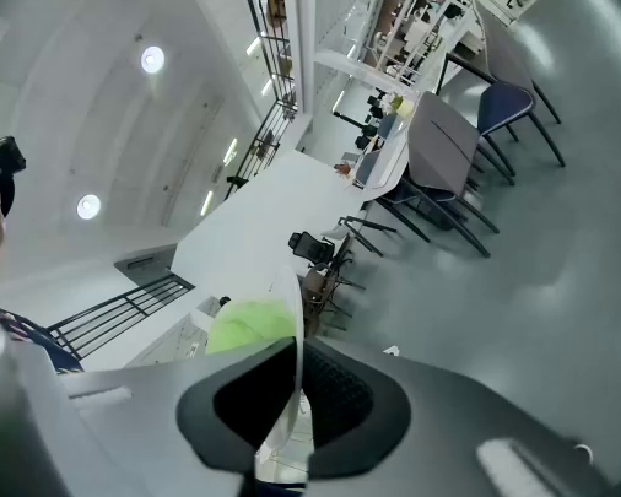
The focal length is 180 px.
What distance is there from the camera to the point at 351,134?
5431 millimetres

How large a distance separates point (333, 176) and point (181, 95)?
4.697 meters

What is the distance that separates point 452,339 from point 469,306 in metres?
0.227

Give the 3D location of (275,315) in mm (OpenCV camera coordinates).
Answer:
(-22, 44, 115)

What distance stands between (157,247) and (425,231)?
21.689 ft

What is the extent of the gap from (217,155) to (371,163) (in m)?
5.913

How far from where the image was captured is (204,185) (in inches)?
220.85

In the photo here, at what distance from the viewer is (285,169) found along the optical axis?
12.598 ft

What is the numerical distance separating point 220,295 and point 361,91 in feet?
25.064

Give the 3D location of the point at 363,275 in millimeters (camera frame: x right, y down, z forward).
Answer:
(762, 384, 2595)

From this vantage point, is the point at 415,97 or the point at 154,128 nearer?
the point at 415,97

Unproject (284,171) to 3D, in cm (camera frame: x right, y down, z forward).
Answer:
(-56.2, -168.3, 384.0)

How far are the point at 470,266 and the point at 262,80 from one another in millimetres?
6469

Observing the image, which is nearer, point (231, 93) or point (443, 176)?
point (443, 176)

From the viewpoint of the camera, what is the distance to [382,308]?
1806 millimetres

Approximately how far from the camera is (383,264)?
2.203 meters

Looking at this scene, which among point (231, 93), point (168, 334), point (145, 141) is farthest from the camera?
point (231, 93)

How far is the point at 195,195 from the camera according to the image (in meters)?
5.676

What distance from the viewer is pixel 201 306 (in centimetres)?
380.2

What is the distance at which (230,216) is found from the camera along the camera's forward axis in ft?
12.923

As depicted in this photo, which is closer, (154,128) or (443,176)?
(443,176)

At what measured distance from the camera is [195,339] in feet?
12.631

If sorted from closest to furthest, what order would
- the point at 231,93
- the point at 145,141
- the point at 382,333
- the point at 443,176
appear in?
the point at 443,176 < the point at 382,333 < the point at 145,141 < the point at 231,93
